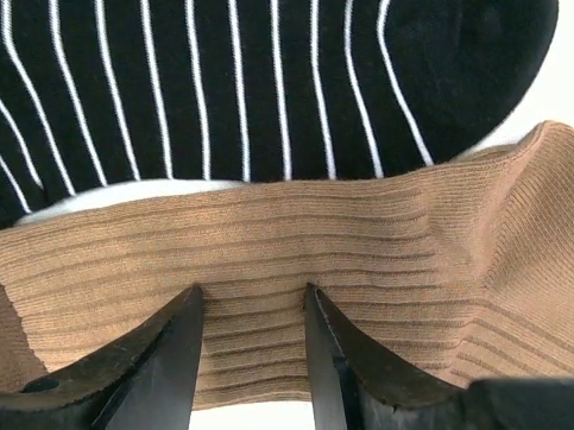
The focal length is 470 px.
- How far off is the spot at (374, 26) from whoever took this picture? Give it in inches.
- About 4.8 in from the camera.
- Check whether the distance from the camera to the spot at (13, 296) is below 3.4 in.
- No.
- Checking: how far is the spot at (107, 54) from my camera right now? Give it in inches.
- Looks like 4.9 in.
- I'd like the distance from the camera to the spot at (207, 403). Give it in inches.
- It's roughly 6.2 in from the lens.
- how far apart the spot at (113, 374) and the spot at (374, 26)
Give it in inches.
- Just about 4.0 in.
- Find the depth of the spot at (67, 345). Give it in inches.
- 5.9 in from the camera.
- Depth reading at the spot at (113, 374)? Give it in inches.
- The depth is 3.1 in.
